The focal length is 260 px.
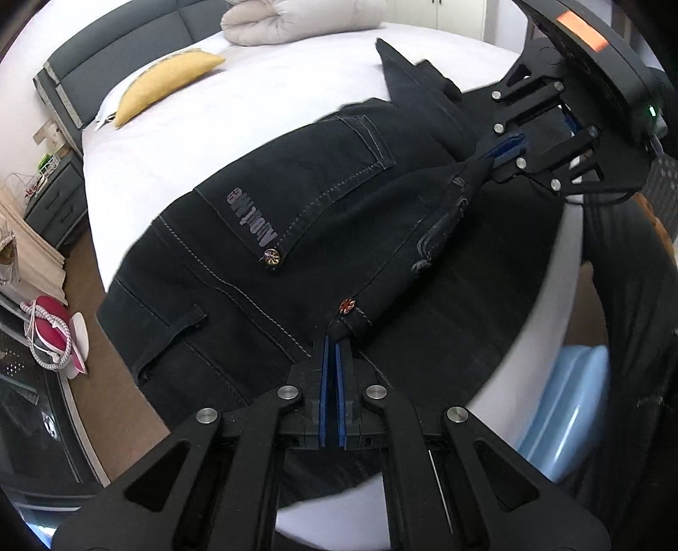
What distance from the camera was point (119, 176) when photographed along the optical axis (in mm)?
470

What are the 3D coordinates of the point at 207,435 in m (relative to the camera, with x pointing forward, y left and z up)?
(0.054, 0.033, -0.043)

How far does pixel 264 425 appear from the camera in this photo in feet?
0.198

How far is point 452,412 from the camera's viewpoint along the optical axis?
0.065 metres

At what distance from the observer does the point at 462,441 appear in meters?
0.053

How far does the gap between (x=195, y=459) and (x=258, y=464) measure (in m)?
0.016

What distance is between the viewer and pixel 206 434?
0.179 feet

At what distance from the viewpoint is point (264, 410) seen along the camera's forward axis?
0.218 ft

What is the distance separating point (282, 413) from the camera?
6.8 cm

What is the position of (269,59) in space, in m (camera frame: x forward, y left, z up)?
(0.795, 0.263, 0.888)

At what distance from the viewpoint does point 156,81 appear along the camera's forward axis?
0.602 metres

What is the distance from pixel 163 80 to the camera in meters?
0.607

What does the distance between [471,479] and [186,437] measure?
72 mm

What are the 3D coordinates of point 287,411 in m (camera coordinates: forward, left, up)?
(0.070, 0.014, -0.041)
